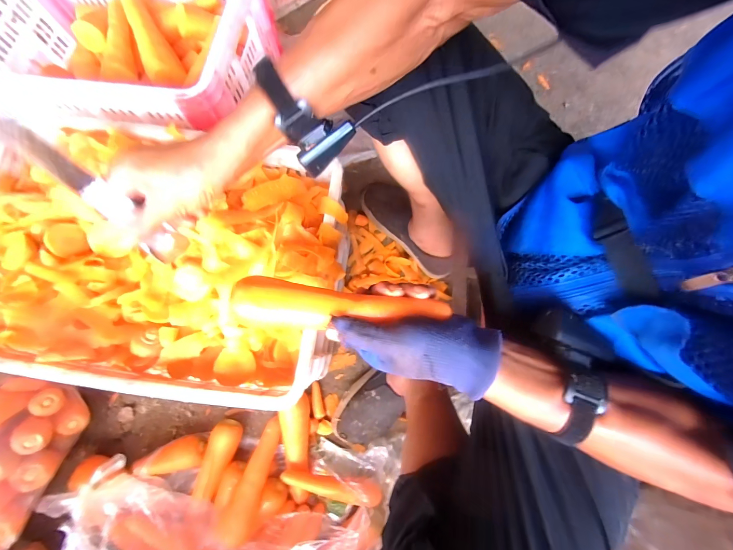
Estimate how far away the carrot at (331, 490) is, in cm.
56.9
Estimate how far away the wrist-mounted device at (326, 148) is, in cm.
33.2
